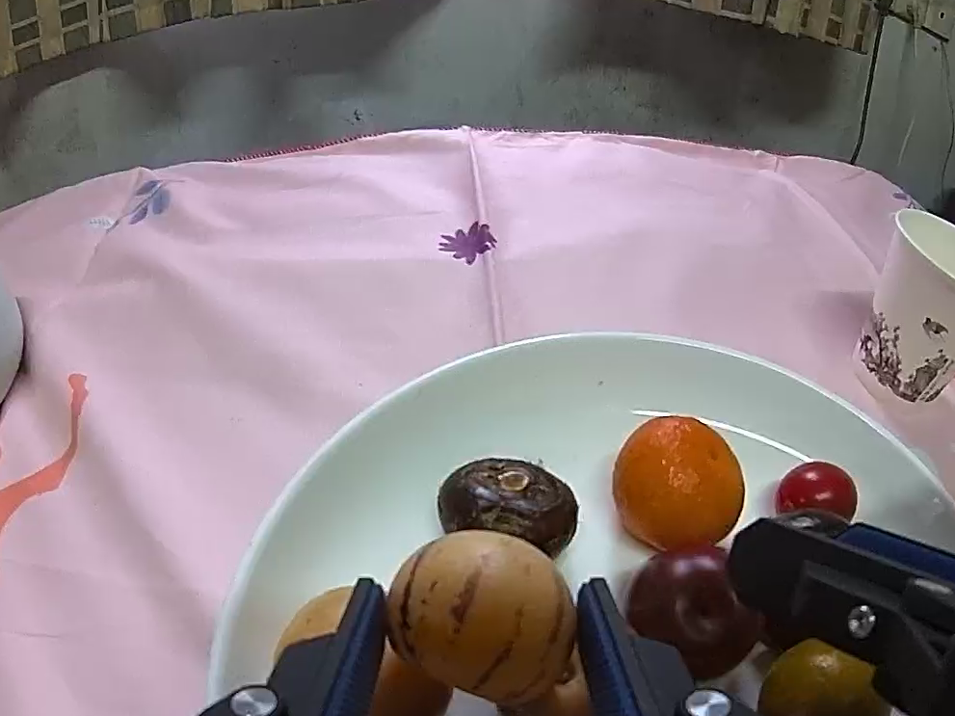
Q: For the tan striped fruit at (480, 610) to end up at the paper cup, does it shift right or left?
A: right
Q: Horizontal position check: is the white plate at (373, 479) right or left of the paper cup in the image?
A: left
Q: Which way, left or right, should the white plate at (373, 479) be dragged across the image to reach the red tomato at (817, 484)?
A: right
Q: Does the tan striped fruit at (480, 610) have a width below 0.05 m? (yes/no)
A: yes
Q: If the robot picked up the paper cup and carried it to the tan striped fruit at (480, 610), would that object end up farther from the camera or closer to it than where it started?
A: closer
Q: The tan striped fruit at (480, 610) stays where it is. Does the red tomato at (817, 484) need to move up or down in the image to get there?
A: down
